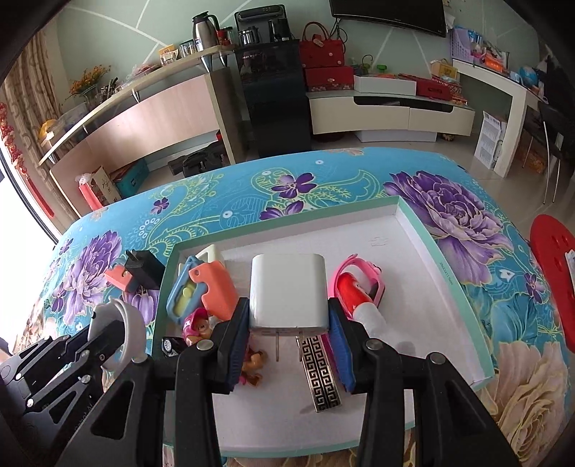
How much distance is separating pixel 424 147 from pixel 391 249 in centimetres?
145.6

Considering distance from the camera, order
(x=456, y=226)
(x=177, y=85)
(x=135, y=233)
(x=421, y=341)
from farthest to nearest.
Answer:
(x=177, y=85) > (x=135, y=233) > (x=456, y=226) > (x=421, y=341)

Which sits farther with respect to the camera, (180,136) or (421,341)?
(180,136)

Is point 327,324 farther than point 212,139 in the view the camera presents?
No

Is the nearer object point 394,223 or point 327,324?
point 327,324

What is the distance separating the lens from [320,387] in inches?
5.53

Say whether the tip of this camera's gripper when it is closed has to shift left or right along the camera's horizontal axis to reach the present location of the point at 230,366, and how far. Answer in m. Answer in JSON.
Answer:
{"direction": "left", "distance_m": 0.022}

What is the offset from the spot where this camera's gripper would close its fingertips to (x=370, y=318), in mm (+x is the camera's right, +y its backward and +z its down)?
(57, -10, 13)

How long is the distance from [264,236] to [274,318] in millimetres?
166

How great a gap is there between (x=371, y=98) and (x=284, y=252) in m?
1.264

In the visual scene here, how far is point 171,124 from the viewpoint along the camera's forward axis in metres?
1.138

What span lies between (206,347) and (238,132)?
1250mm

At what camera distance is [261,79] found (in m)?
0.885

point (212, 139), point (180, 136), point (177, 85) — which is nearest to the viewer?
point (177, 85)

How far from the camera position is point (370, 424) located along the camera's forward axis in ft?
0.138

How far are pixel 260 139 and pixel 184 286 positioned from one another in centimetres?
116.8

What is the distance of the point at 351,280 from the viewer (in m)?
0.180

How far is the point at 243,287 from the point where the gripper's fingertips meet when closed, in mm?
111

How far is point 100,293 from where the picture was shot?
25.5 cm

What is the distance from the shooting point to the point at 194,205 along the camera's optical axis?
0.338 metres

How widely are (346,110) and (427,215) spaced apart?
3.638 feet

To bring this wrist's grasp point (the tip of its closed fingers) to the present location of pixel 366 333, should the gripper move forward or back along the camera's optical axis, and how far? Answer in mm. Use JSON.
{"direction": "back", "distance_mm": 45}

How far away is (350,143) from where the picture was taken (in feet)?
4.207

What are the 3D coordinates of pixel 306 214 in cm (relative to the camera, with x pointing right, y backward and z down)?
(2.3, -25.0, -3.7)

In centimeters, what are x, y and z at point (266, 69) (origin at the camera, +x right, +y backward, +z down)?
(-10.0, -83.7, -89.5)

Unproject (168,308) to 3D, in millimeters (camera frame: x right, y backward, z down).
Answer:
(-122, -197, 63)

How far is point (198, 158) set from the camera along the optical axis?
0.992 m
